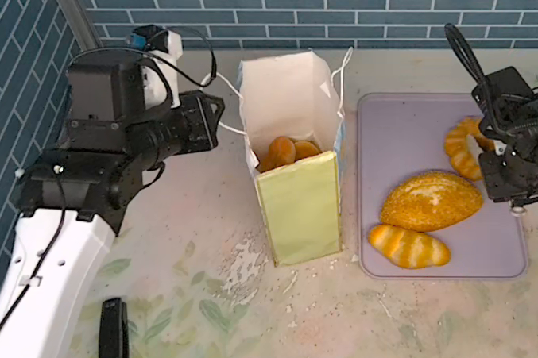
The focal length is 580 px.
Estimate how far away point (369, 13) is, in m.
1.219
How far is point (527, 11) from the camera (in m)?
1.208
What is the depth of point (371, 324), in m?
0.882
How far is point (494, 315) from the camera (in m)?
0.890
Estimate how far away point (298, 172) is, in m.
0.750
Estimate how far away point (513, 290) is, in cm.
91.0
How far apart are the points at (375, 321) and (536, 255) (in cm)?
28.3
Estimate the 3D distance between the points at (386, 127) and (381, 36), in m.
0.252
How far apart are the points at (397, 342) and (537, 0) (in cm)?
71.7
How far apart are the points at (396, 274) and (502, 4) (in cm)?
59.4
